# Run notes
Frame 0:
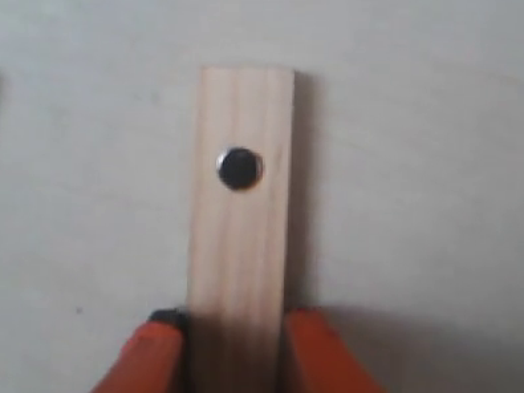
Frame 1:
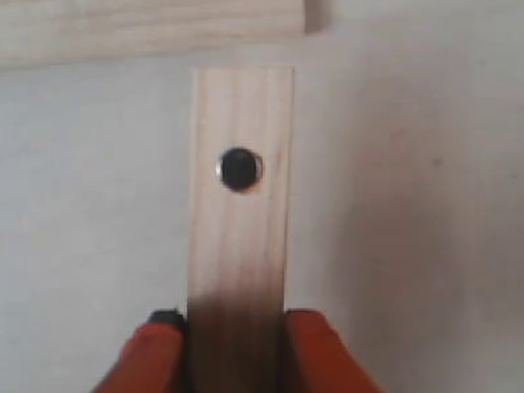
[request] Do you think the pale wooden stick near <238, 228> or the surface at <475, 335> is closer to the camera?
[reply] the pale wooden stick near <238, 228>
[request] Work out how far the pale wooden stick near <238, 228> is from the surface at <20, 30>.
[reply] 0.062 m
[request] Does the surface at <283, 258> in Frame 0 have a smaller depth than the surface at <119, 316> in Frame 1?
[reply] yes
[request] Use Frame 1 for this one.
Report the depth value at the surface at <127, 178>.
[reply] 0.141 m
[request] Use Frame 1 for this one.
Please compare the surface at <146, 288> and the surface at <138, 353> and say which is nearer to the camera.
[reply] the surface at <138, 353>
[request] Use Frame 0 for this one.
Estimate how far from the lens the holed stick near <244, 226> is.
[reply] 0.106 m
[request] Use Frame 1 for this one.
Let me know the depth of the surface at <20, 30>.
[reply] 0.127 m
